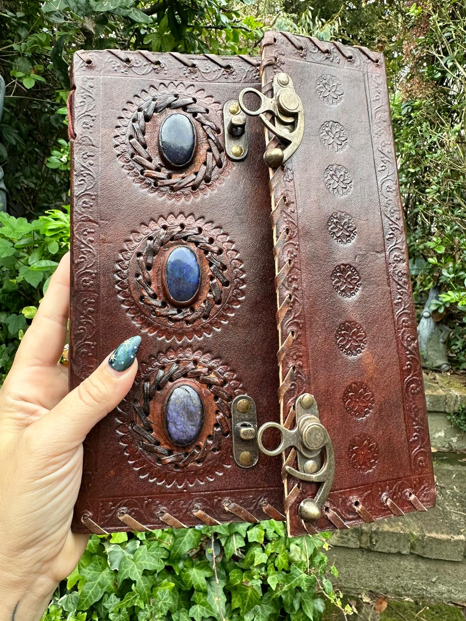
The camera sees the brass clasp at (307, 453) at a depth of 27.5 cm.
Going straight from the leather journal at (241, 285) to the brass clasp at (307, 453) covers 9.5 cm.
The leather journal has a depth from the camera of 30.0 cm.
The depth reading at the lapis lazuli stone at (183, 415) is 28.3 cm.
